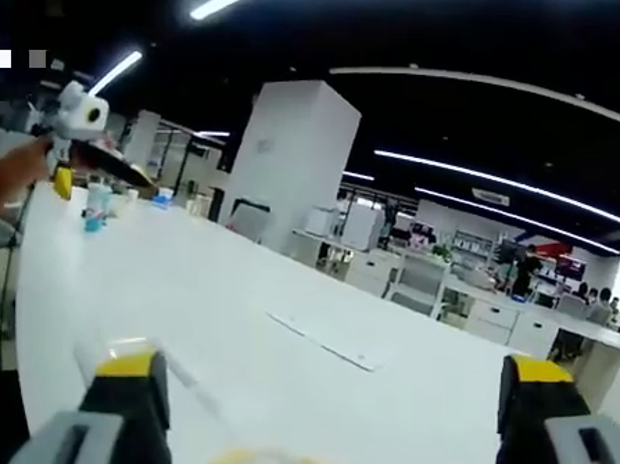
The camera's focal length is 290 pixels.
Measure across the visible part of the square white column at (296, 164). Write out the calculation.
Physical size: about 145.1 cm
Edge pixels: (240, 145), (340, 180)
Apparent size = sqrt((340 - 240)^2 + (180 - 145)^2) = 106 px
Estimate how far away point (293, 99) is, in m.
3.43
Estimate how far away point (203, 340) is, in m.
0.47
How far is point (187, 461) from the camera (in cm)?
20.4
